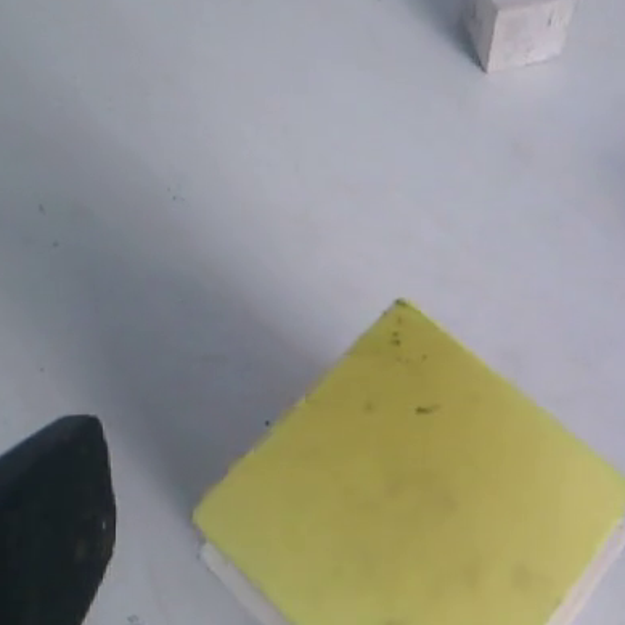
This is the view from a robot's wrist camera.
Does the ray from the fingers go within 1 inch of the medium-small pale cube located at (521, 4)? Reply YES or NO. NO
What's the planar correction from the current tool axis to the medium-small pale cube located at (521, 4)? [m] 0.053 to the right and 0.051 up
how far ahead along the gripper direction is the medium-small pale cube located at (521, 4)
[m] 0.270
